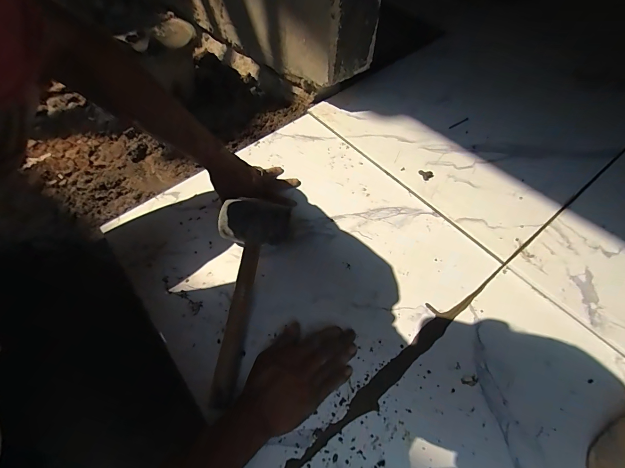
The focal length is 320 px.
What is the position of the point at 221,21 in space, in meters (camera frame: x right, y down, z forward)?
(-0.234, -0.545, 0.833)

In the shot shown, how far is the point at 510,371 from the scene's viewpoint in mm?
427

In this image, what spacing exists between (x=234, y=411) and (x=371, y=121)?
587mm

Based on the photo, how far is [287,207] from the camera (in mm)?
571

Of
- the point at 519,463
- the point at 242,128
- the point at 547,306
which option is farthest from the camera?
the point at 242,128

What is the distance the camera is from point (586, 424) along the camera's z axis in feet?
1.284

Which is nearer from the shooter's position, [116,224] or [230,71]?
[116,224]

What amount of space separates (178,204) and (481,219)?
535 mm

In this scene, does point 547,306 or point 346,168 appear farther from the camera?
point 346,168

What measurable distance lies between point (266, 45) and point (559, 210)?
678 mm

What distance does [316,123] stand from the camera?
70.5 cm

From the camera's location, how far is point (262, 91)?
0.858 m

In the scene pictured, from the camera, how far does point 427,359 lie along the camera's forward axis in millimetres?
440

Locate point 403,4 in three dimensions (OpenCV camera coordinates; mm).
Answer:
(246, -618, 875)

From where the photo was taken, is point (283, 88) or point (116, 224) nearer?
point (116, 224)

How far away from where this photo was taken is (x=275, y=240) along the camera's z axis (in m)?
0.526

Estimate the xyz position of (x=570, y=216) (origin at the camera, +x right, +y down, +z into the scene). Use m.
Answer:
(0.433, -0.029, 0.544)

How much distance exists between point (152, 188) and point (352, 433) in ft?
1.873

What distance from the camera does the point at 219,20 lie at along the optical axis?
0.834 metres

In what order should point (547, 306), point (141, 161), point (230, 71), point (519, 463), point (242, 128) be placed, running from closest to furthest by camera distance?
point (519, 463) < point (547, 306) < point (141, 161) < point (242, 128) < point (230, 71)

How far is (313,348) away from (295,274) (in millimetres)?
125

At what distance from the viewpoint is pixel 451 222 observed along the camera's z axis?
0.551 m

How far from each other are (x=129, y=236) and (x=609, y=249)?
78.2 cm
